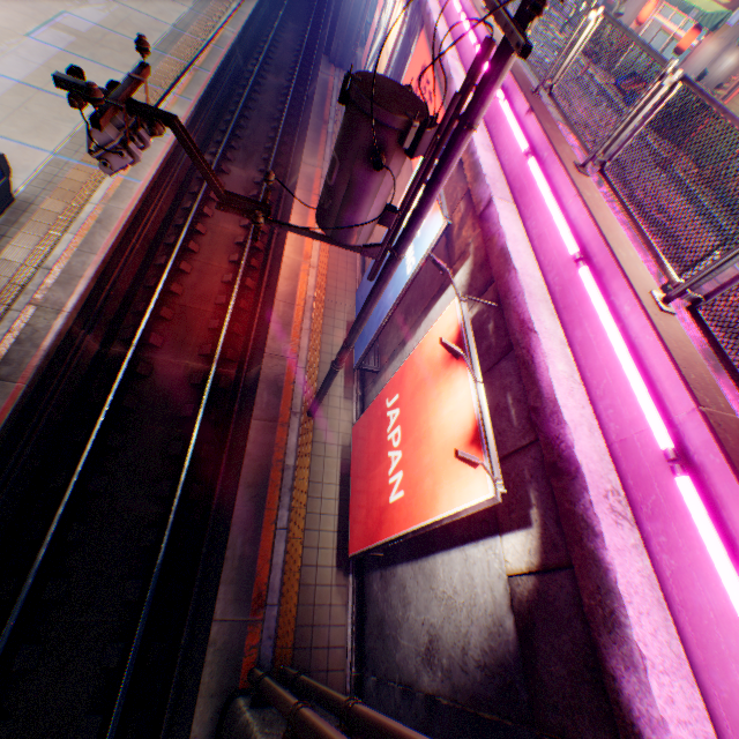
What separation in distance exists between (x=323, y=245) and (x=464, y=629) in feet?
39.2

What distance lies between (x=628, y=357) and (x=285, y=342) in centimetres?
858

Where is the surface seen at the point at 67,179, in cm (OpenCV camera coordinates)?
(-875, -550, 1070)

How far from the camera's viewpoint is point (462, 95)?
3.83 m

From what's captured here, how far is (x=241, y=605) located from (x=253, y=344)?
22.4 feet

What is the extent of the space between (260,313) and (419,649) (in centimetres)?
981

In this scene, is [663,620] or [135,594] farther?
[135,594]

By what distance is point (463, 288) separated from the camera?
606 centimetres

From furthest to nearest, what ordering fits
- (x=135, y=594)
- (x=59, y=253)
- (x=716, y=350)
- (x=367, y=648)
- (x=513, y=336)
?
(x=59, y=253), (x=135, y=594), (x=367, y=648), (x=513, y=336), (x=716, y=350)

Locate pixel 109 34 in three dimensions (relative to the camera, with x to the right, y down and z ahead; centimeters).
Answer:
(-1087, -1401, 1543)

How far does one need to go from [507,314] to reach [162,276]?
11.0 m

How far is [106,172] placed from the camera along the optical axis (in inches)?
158

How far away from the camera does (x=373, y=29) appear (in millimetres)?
18688

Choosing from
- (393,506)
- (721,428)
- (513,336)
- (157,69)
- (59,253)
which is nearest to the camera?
(721,428)

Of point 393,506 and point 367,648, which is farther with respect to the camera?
point 367,648

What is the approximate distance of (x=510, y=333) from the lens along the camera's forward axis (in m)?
4.43

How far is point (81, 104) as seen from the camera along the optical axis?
3.59 metres

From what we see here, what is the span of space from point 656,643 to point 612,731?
2.60 feet

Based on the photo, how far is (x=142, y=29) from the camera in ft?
54.4

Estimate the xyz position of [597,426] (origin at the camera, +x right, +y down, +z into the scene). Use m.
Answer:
(2.19, 0.55, 3.55)

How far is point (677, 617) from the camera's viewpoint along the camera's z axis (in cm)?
277

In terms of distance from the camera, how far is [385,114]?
3.52 metres

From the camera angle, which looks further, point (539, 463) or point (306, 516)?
point (306, 516)
